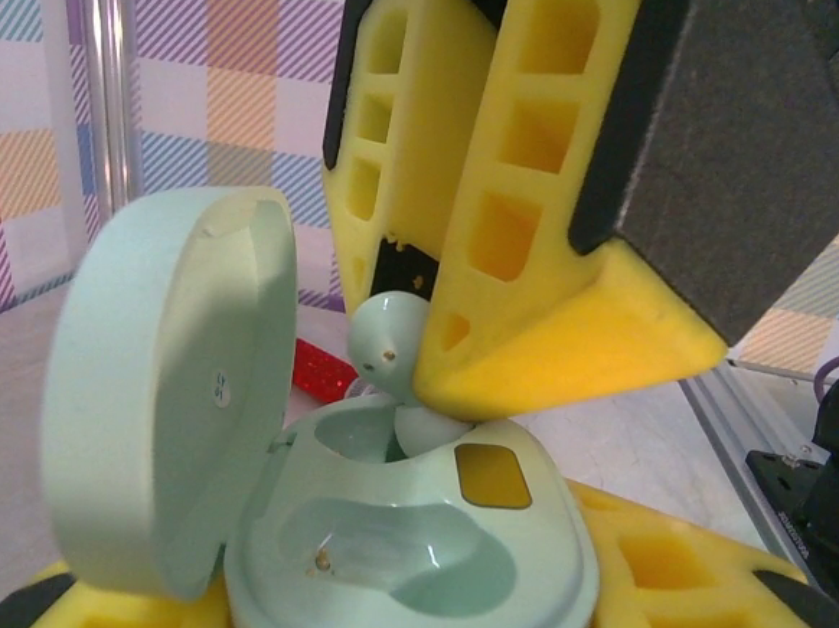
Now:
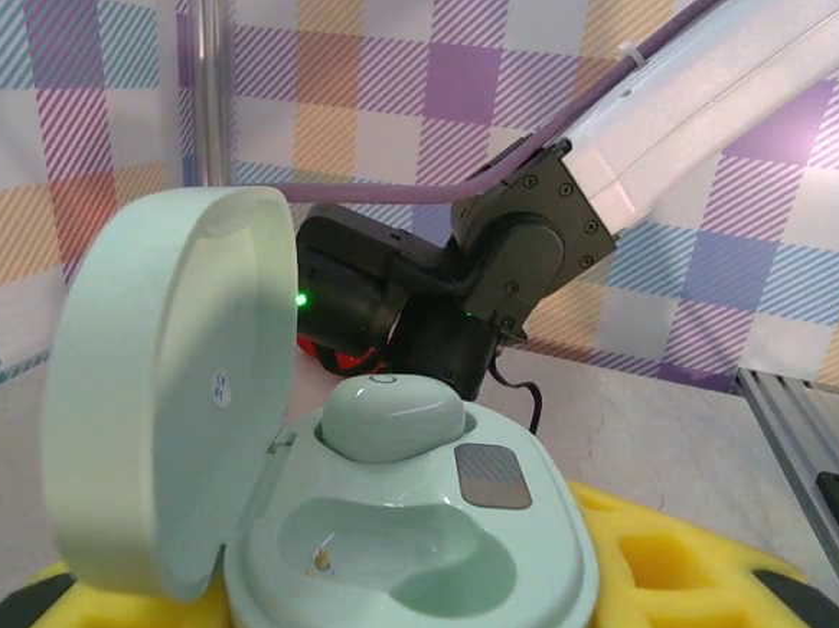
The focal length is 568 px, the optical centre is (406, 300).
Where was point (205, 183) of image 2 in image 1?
[105, 156]
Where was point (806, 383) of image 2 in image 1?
[730, 362]
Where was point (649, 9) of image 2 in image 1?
out of view
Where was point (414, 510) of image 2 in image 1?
moved
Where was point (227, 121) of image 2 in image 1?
[129, 86]
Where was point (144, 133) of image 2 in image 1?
[27, 94]
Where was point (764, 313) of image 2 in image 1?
hidden
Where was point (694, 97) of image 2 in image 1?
hidden
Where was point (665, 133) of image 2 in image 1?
hidden
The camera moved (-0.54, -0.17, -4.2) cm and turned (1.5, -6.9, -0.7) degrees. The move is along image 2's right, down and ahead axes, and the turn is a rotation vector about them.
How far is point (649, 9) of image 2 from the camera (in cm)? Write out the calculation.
Match in image 1: out of view, so can't triangulate
Estimated depth ~ 61.0 cm
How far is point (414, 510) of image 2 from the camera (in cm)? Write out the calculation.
Match in image 1: it moved, so can't triangulate
Estimated depth ~ 6.7 cm
